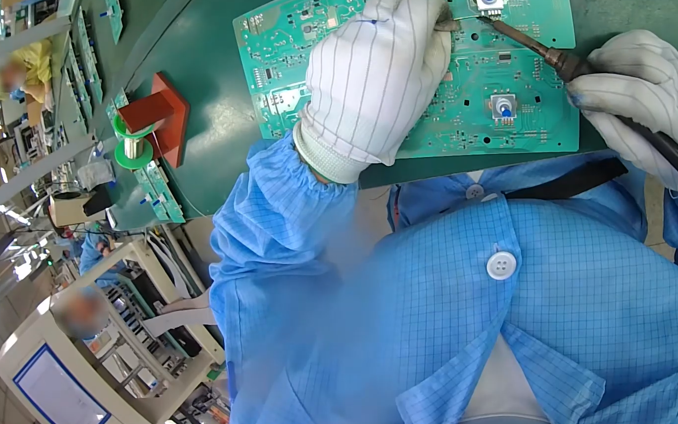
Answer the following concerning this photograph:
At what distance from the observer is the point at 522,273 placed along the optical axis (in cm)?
16.9

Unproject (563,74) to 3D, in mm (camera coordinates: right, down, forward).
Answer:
(134, -83, 133)

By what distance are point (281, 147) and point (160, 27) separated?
13.58 inches

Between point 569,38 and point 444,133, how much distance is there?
0.129m

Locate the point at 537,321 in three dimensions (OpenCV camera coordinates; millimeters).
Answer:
(124, 74, 157)

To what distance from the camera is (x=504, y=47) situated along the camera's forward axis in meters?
0.172

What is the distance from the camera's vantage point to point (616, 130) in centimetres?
12.2

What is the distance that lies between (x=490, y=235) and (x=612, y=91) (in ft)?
0.416

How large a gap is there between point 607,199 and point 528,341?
0.211m

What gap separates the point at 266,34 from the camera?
0.795ft

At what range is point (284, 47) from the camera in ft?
0.799

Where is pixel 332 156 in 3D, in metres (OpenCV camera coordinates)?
(-0.004, -0.036, 0.199)

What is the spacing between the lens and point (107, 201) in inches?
36.13

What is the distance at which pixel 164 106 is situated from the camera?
1.304 feet

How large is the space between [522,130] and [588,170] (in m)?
0.129

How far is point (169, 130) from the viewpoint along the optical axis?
43.1 cm

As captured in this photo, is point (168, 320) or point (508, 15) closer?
point (508, 15)

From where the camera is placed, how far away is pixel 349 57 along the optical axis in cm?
16.5

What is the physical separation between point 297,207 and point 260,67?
5.88 inches
